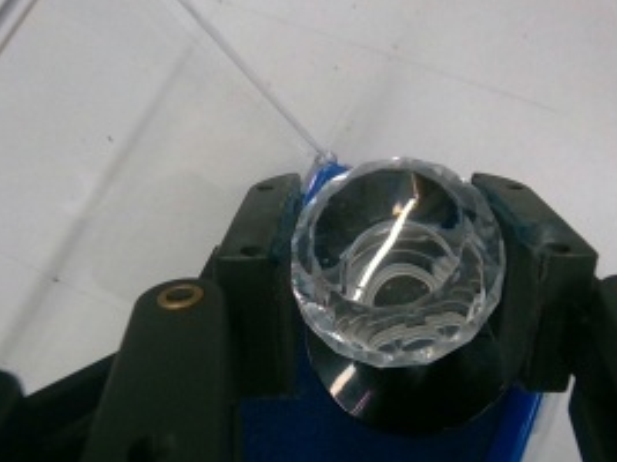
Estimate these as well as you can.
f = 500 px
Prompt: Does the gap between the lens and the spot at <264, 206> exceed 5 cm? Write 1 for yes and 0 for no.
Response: 1

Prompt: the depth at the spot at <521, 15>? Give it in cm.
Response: The spot at <521, 15> sits about 17.6 cm away.

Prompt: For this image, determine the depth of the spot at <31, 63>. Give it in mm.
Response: 207 mm.

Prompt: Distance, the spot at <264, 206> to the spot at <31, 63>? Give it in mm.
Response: Somewhere around 157 mm.

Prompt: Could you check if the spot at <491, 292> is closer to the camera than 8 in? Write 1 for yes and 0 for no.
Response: 1

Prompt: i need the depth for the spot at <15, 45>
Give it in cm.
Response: Close to 21.2 cm.

